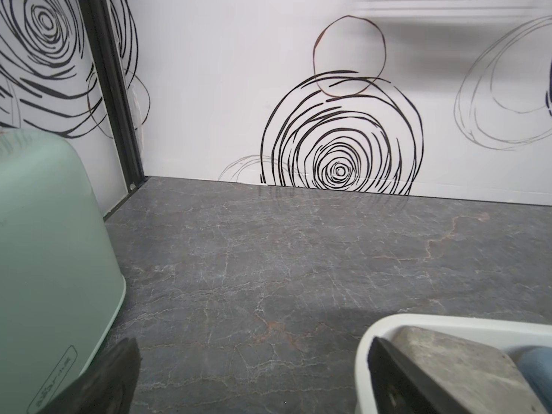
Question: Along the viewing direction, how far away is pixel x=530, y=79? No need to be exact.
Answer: Pixel x=530, y=79 sits about 18 in away.

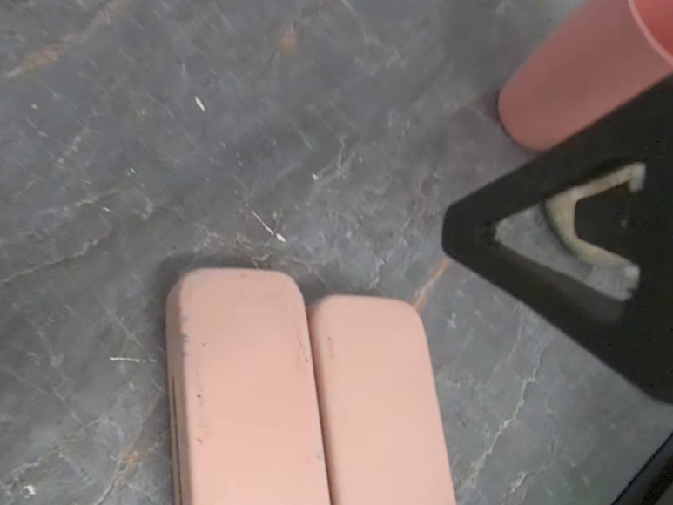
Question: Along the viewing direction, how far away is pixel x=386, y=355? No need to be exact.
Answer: Pixel x=386, y=355 sits about 13 in away.

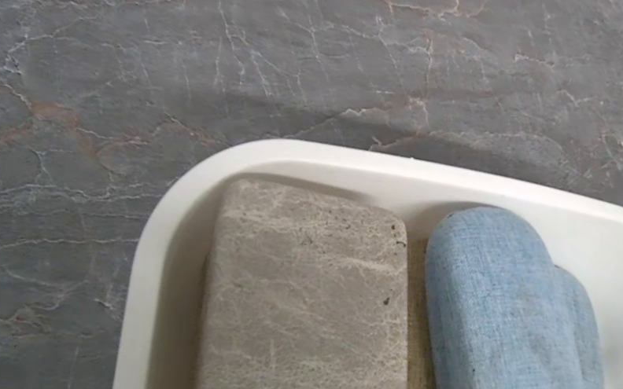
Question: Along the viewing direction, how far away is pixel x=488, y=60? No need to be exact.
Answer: Pixel x=488, y=60 sits about 13 in away.

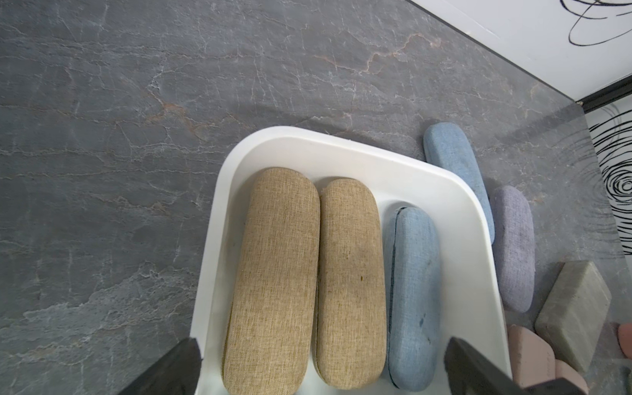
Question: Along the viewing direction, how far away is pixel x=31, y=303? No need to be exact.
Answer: Pixel x=31, y=303 sits about 6 in away.

